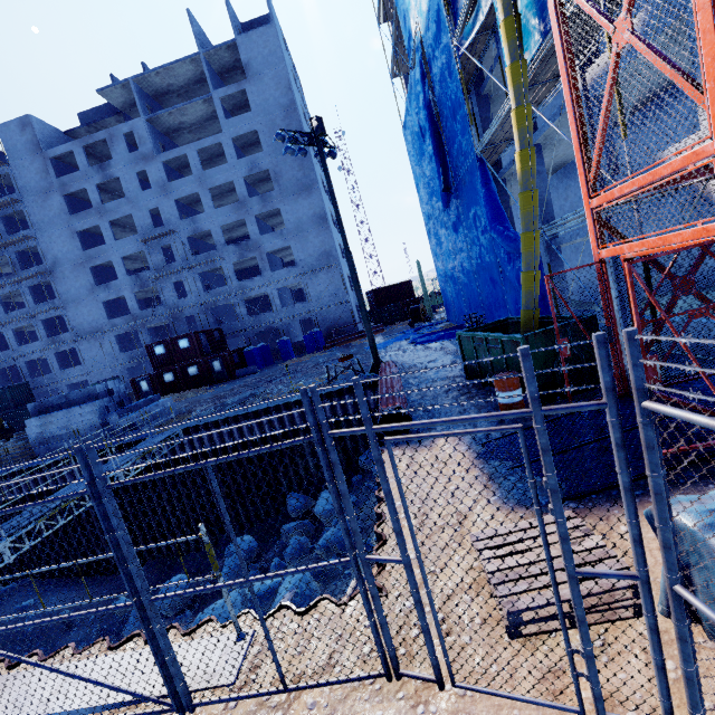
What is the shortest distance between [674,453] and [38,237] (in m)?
55.6

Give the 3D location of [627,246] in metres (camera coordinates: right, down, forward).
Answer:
(4.33, -1.79, 5.74)

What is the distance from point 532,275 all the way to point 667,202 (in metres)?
3.22

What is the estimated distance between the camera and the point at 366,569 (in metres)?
3.00

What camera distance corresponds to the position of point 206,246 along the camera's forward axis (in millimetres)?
44375

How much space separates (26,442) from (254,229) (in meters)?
27.5

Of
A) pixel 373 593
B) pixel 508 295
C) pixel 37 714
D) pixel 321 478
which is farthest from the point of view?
pixel 321 478

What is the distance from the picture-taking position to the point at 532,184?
8.98 meters

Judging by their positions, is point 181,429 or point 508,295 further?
point 181,429

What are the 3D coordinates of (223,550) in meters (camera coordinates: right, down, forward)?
(-6.33, 9.13, 16.94)

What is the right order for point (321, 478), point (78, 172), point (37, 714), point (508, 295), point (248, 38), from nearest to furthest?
1. point (37, 714)
2. point (508, 295)
3. point (321, 478)
4. point (248, 38)
5. point (78, 172)

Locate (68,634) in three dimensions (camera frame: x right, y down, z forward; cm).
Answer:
(-1251, 1198, 1549)

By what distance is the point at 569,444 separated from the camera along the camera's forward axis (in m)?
5.98

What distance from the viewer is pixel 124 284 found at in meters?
40.4

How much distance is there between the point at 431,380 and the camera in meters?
13.2

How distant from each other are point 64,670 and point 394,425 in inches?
159

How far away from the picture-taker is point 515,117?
351 inches

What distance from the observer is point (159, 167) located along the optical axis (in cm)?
3822

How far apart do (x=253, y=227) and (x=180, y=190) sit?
8.72 meters

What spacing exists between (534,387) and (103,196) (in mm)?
55177

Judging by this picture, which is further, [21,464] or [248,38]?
[248,38]

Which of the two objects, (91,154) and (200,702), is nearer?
(200,702)

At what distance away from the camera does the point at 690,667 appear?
212 cm
